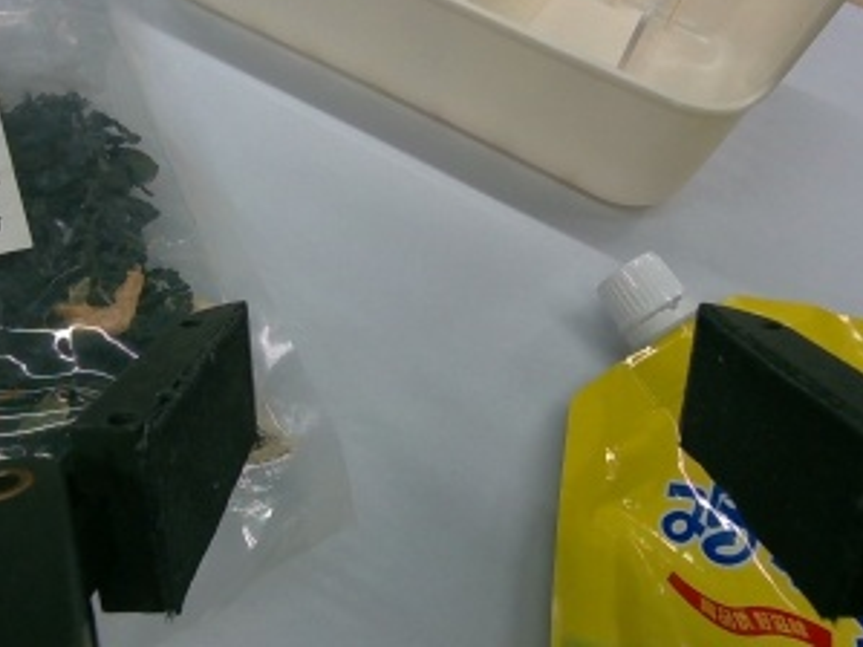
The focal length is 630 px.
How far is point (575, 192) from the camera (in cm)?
21.0
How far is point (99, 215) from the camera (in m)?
0.175
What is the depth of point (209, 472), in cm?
7.9
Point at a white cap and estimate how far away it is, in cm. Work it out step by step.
Location: (642, 298)
Endpoints: (621, 265), (664, 330)
Size in the image = √((664 - 621)² + (330 - 265)²) = 78 px
Real size ≈ 2.0 cm
Distance from the camera = focal length · real size / size in the image = 630 · 2.0 / 78 = 16.2 cm
